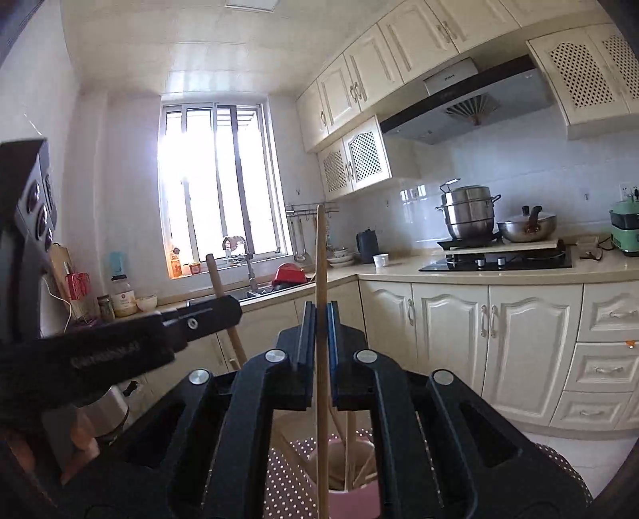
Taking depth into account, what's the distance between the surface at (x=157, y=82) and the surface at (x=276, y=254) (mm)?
Around 1661 millimeters, point to point.
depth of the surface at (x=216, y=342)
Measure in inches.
Maybe 39.7 inches.
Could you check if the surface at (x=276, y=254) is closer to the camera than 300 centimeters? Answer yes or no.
Yes.
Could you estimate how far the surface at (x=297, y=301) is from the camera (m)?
Roughly 1.247 meters.
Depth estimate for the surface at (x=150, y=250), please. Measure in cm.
The depth is 131.6 centimeters.
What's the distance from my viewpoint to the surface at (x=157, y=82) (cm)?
The surface at (x=157, y=82) sits about 119.5 centimeters away.
